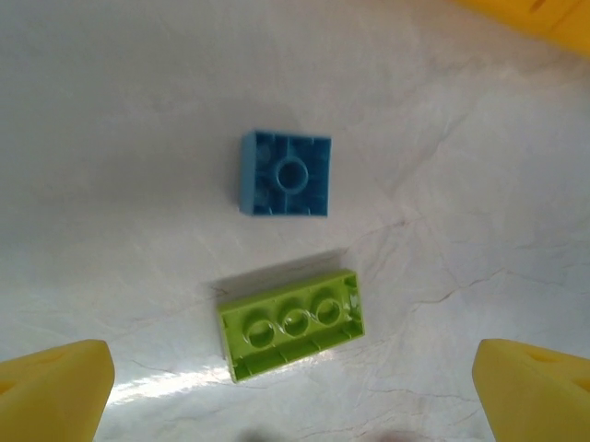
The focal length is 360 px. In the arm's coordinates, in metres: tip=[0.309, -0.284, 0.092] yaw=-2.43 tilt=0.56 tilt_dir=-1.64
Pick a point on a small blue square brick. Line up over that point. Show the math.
Small blue square brick: pixel (287, 174)
Spot straight below the gripper: (229, 298)
Gap right in the picture ≈ 0.021 m
Gap up in the picture ≈ 0.050 m
Picture right, in the arm's axes = (cos(yaw), sin(yaw)) = (cos(-2.43), sin(-2.43)) = (-0.757, -0.653)
Picture up, in the arm's axes = (-sin(yaw), cos(yaw)) = (0.653, -0.757)
Move = gap right × picture right + gap up × picture up = 0.021 × (-0.757, -0.653) + 0.050 × (0.653, -0.757) = (0.017, -0.052) m
New position = tip + move = (0.309, -0.284) + (0.017, -0.052) = (0.326, -0.336) m
Length of the move = √(0.017² + (-0.052)²) = 0.055 m
Already lined up (within 0.02 m)? 0.055 ≥ 0.02, so no
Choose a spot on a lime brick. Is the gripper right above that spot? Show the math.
Lime brick: pixel (290, 324)
Spot straight below the gripper: (229, 298)
Gap right in the picture ≈ 0.027 m
Gap up in the picture ≈ -0.014 m
Picture right, in the arm's axes = (cos(yaw), sin(yaw)) = (cos(-2.43), sin(-2.43)) = (-0.757, -0.653)
Picture up, in the arm's axes = (-sin(yaw), cos(yaw)) = (0.653, -0.757)
Move = gap right × picture right + gap up × picture up = 0.027 × (-0.757, -0.653) + (-0.014) × (0.653, -0.757) = (-0.030, -0.007) m
New position = tip + move = (0.309, -0.284) + (-0.030, -0.007) = (0.279, -0.291) m
Length of the move = √((-0.030)² + (-0.007)²) = 0.031 m
Lined up (within 0.02 m)? 0.031 ≥ 0.02, so no
